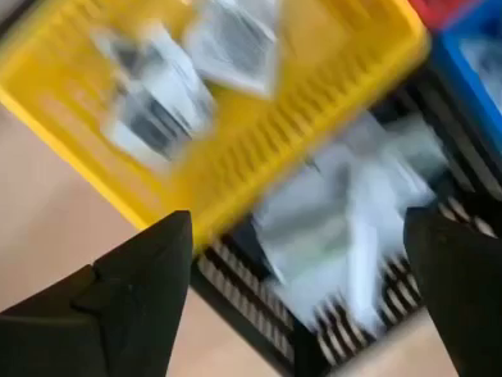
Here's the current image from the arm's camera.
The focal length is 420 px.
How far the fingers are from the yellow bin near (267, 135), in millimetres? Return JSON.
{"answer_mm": 107}
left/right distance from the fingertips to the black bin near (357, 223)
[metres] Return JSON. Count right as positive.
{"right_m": 0.042}
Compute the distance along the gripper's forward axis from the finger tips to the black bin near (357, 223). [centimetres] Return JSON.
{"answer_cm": 9.4}
